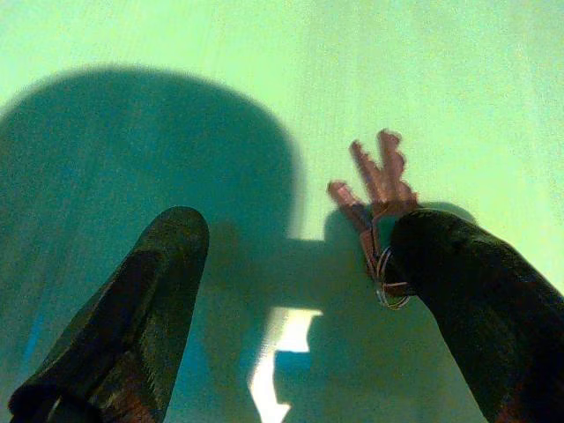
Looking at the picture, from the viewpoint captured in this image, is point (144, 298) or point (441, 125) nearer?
point (144, 298)

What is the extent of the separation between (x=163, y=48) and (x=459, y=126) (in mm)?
126

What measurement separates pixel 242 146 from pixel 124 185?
0.044 m

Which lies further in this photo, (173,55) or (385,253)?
(173,55)

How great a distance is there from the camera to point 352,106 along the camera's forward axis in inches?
5.51

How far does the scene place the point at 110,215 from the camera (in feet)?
0.393

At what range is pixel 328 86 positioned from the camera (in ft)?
0.473

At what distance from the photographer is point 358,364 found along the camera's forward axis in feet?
0.334

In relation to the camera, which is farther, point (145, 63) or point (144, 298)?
point (145, 63)

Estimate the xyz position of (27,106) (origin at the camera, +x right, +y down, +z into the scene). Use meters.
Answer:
(-0.101, -0.041, 0.142)

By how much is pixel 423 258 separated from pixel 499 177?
0.213 feet

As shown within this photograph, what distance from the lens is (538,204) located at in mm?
125

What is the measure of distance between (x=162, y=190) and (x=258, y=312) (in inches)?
2.11

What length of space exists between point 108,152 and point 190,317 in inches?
3.02

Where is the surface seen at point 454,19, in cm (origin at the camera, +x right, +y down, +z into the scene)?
(7.8, -8.3, 15.7)

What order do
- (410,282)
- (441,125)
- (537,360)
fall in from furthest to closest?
(441,125)
(410,282)
(537,360)

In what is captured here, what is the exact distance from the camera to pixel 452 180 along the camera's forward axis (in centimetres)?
12.7

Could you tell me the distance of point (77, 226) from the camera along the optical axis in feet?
0.389

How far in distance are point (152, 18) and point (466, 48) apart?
0.455 feet

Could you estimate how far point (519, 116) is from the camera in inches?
5.47

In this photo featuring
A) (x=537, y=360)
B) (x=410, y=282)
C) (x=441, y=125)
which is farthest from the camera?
(x=441, y=125)

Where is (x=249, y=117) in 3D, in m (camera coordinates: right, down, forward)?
(-0.012, -0.035, 0.139)

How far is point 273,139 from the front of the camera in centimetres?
13.5
